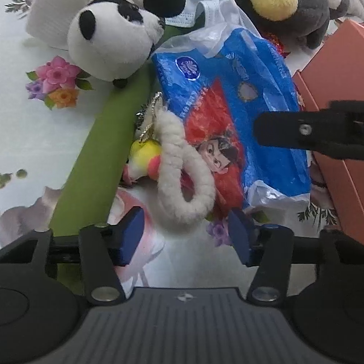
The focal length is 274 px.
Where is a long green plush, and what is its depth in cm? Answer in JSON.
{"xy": [100, 161], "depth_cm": 16.9}
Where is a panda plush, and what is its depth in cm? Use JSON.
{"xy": [114, 34], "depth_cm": 15.6}
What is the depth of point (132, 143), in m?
0.189
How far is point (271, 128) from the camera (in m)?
0.118
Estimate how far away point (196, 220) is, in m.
0.176
